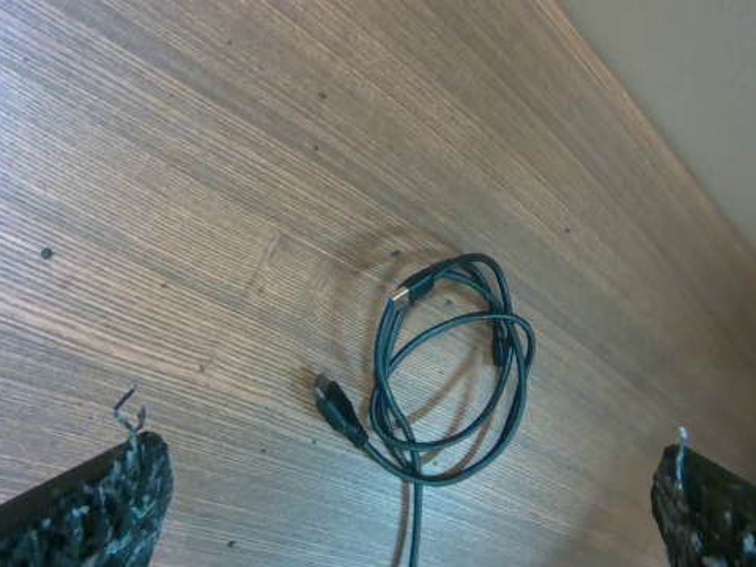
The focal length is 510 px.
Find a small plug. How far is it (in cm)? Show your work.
Pixel: (333, 402)
Edge pixels: (315, 379), (363, 444)
Size in pixels = sqrt((363 - 315)^2 + (444 - 379)^2) = 81 px
True size: about 5.2 cm
Depth = focal length * true size / size in pixels = 510 * 5.2 / 81 = 32.7 cm
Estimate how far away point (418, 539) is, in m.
0.350
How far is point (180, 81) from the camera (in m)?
0.260
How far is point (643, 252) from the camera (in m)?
0.493
